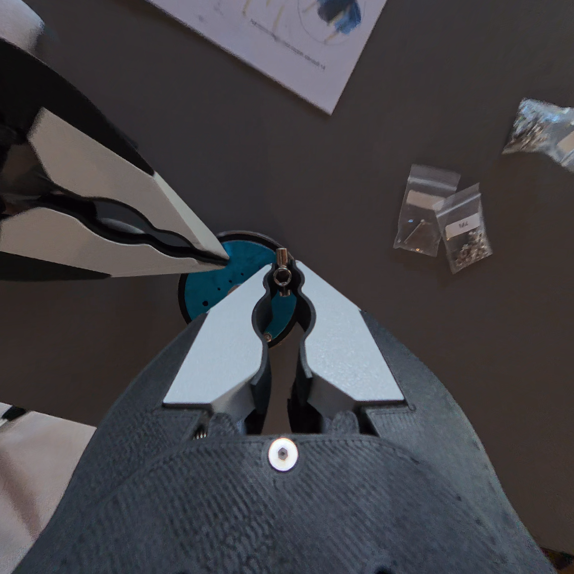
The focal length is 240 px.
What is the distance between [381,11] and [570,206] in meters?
0.216

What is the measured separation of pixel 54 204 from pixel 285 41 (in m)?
0.181

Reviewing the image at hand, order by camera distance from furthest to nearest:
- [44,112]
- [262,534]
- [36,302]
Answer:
1. [36,302]
2. [44,112]
3. [262,534]

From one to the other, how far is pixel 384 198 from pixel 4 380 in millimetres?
352

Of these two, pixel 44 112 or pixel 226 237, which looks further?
pixel 226 237

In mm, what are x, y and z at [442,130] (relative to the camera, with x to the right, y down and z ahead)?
(120, -121, 187)

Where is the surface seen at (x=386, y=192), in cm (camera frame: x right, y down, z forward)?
(8.0, -7.6, 19.3)

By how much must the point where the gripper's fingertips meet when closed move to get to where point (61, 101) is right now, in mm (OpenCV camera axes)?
(-86, -59, -59)

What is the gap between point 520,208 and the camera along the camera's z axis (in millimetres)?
201

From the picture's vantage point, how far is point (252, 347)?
8.0 centimetres

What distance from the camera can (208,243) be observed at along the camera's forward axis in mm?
148

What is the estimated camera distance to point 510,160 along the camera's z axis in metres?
0.194

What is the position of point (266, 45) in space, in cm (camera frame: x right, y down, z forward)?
(-1.5, -17.0, 16.9)

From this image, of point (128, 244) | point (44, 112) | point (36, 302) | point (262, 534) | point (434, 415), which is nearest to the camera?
point (262, 534)

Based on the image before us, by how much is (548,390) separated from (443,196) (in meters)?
0.222

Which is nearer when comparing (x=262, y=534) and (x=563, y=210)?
(x=262, y=534)

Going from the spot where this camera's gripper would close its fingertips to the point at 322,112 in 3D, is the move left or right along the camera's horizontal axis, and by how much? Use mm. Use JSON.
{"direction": "right", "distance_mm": 28}

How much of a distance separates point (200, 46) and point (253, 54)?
0.037 m

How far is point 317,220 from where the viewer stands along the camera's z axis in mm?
195

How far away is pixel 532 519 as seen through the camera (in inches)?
10.54

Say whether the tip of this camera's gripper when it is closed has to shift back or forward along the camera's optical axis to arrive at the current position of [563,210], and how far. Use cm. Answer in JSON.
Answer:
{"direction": "forward", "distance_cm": 5.0}

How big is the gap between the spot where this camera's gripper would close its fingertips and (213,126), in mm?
120

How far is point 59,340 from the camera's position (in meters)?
0.201

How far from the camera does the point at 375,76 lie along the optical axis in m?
0.177

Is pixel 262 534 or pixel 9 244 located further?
pixel 9 244

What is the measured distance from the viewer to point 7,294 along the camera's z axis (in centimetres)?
19.1

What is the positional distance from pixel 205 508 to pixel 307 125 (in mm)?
214
